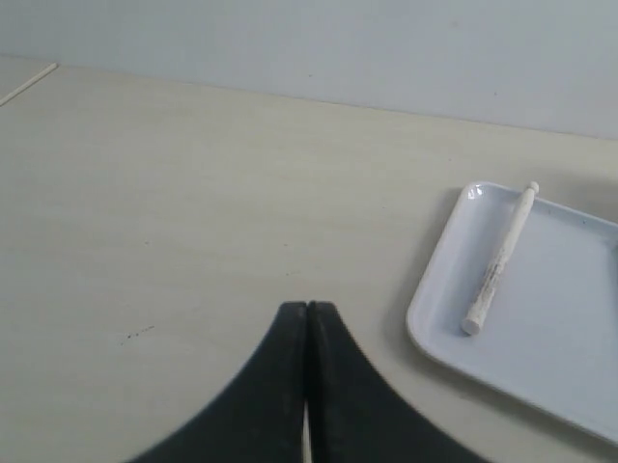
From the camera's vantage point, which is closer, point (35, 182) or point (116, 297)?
point (116, 297)

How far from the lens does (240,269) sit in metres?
0.38

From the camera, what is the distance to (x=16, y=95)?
0.58m

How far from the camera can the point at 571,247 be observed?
45.6 cm

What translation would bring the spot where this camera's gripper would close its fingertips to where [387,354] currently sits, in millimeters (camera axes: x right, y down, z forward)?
(54, 69, 212)

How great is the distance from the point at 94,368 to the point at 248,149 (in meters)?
0.30

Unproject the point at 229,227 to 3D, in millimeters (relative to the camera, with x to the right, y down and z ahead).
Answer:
(-70, 16, 424)

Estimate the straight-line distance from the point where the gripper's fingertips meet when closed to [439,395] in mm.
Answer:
227

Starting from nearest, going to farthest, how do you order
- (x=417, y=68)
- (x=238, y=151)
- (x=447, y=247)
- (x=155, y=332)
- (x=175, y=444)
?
1. (x=175, y=444)
2. (x=155, y=332)
3. (x=447, y=247)
4. (x=238, y=151)
5. (x=417, y=68)

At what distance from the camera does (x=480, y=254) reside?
43.3cm

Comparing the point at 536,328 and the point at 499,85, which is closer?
the point at 536,328

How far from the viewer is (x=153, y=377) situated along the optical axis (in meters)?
0.30

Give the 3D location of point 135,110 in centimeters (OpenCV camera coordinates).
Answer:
(-21.2, -12.2, 58.9)

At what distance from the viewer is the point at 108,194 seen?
1.454 ft

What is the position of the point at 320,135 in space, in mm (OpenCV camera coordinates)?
(16, -92, 590)

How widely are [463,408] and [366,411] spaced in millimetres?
268

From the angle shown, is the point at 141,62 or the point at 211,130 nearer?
the point at 211,130

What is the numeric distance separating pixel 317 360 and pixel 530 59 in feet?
2.12

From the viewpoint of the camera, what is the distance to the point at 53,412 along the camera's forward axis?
273mm

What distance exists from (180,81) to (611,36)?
564 millimetres

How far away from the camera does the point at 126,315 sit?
0.33m

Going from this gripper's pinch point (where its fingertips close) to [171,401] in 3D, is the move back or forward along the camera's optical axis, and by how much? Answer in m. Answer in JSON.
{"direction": "forward", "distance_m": 0.166}

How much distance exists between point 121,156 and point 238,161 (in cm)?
12.0

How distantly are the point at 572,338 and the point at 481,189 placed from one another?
19.3 cm

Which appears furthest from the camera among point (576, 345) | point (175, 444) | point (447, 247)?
point (447, 247)

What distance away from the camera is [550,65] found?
2.050 ft

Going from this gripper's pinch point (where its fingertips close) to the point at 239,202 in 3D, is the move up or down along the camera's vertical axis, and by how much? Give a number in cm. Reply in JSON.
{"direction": "up", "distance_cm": 3.9}
